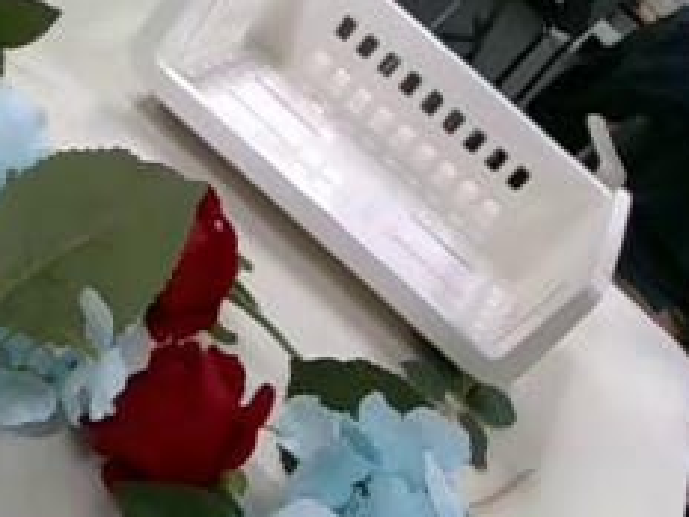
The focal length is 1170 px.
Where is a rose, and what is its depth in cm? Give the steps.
Location: (179, 417)
Edge pixels: (138, 476), (239, 363)
Apparent size = √((239 - 138)² + (476 - 363)²) = 152 px
Actual size ≈ 7.0 cm
Distance from the camera = focal length × actual size / apparent size = 1170 × 7.0 / 152 = 53.9 cm
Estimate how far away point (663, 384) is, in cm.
108.1
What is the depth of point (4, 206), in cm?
47.0
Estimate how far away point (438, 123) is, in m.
0.997
